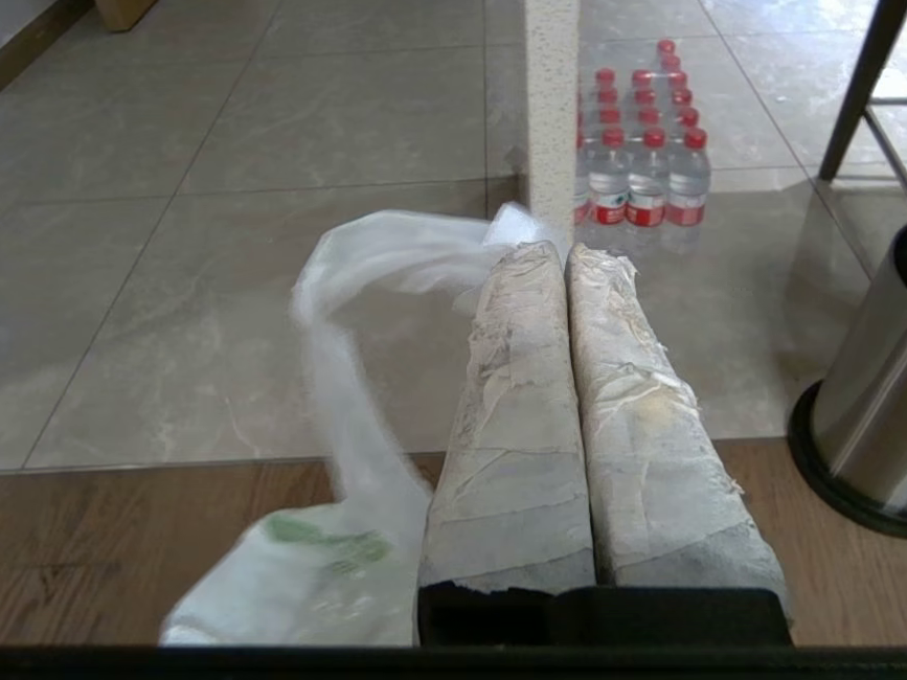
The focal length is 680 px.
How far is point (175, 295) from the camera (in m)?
1.102
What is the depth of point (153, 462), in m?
0.875
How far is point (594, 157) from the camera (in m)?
1.009
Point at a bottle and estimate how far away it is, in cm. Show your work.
Position in the image: (688, 184)
Edges: (685, 224), (694, 128)
Size in pixels = √((694 − 685)² + (224 − 128)²) = 96 px
Physical size ≈ 15.0 cm
Distance = focal length × physical size ÷ size in pixels = 680 × 15.0 ÷ 96 = 106.2 cm
